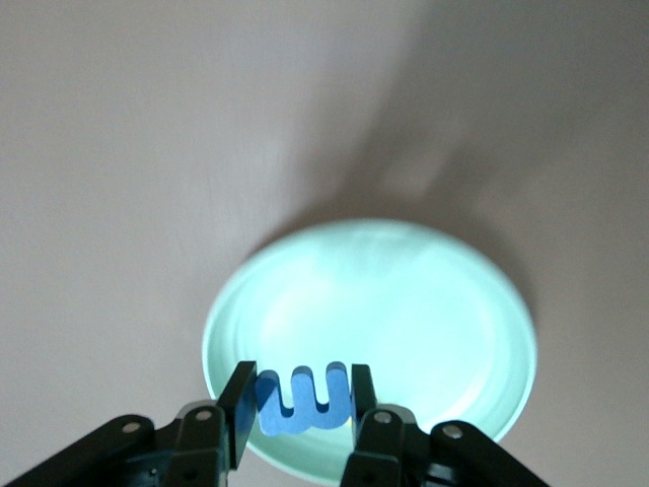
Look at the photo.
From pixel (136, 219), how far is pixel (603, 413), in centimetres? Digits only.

33.4

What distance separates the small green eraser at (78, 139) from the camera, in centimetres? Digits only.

no small green eraser in this image

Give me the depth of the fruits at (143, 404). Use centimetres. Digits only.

no fruits in this image

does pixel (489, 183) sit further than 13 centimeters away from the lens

yes

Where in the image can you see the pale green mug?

no pale green mug in view

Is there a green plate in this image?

yes

